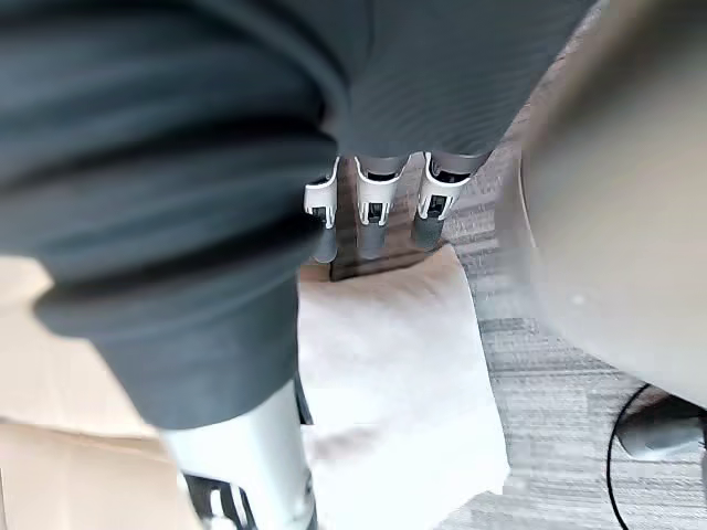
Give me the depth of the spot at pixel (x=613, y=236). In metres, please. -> The z-distance from the camera to the spot at pixel (x=613, y=236) is 0.106 metres.
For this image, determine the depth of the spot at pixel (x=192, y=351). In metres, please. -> Measured from the camera, the spot at pixel (x=192, y=351) is 0.060 metres away.
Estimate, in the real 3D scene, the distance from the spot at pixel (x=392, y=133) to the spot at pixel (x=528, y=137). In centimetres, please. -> The 3D distance between the spot at pixel (x=392, y=133) and the spot at pixel (x=528, y=137) comes to 8.1 centimetres.
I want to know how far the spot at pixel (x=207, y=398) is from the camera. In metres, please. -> In camera coordinates, the spot at pixel (x=207, y=398) has a depth of 0.064 metres.
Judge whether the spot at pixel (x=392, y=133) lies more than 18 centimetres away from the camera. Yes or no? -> No.
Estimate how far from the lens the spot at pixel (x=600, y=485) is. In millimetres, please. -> Looking through the camera, the spot at pixel (x=600, y=485) is about 498 millimetres away.
